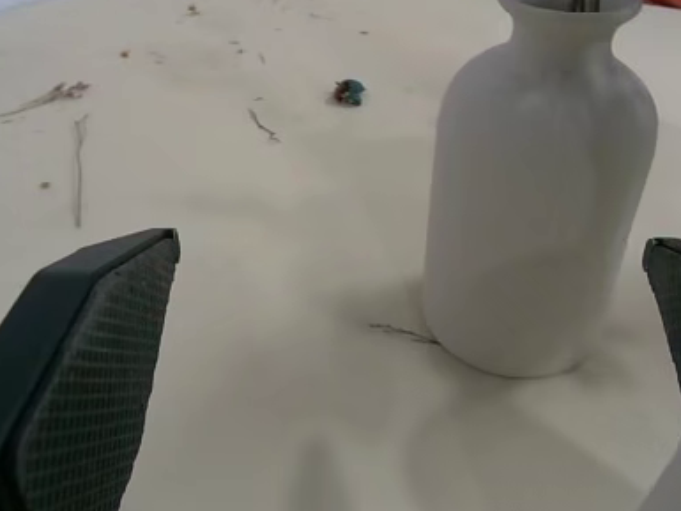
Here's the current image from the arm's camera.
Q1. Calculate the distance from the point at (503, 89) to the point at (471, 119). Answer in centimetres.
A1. About 1.4 cm.

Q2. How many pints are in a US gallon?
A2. 8 pints

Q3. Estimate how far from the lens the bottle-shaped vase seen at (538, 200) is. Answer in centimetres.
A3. Depth: 21.2 cm.

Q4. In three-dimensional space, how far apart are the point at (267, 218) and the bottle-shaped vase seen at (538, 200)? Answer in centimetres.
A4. It's about 17.0 cm.

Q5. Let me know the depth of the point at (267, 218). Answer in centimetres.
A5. Somewhere near 35.2 cm.

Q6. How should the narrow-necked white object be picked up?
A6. Grip it gently around the body and keep it upright.

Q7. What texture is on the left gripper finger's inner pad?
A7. A fine grid of ridges

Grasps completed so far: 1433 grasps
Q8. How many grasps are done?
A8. 1433 grasps have been completed so far.

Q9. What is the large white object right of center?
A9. Vase

